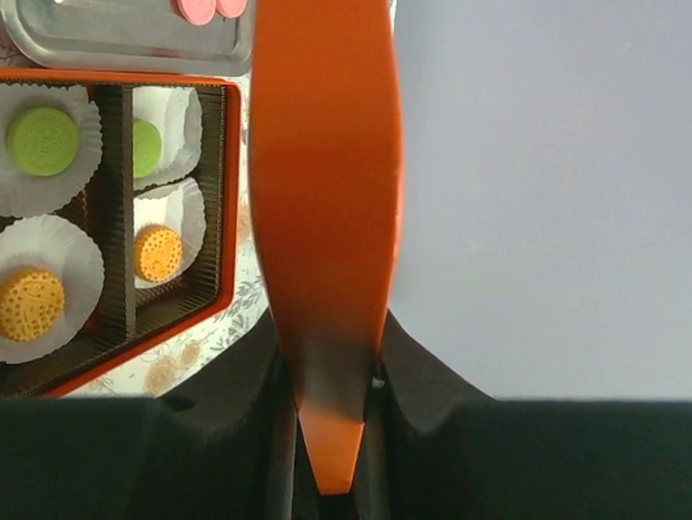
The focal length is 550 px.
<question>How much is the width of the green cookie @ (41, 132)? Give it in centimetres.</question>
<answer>Approx. 4 cm</answer>
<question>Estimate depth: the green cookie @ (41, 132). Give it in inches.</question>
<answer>Approx. 14 in</answer>
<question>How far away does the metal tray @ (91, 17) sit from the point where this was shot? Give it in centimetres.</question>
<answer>Approx. 38 cm</answer>
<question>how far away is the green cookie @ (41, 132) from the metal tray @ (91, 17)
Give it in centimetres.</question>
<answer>Approx. 9 cm</answer>
